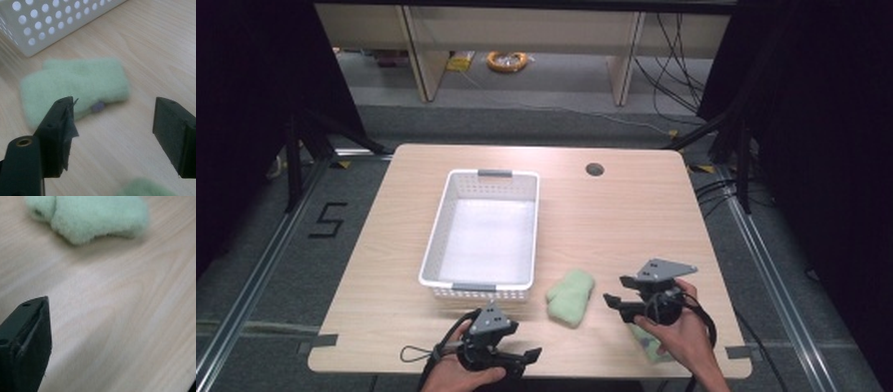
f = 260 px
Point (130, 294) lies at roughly 6.5 inches from the camera.
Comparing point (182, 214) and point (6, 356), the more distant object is point (182, 214).
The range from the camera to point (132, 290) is 6.5 inches.
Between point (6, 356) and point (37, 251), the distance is 4.4 inches.
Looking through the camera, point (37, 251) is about 6.6 inches away.
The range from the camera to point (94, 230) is 6.4 inches.
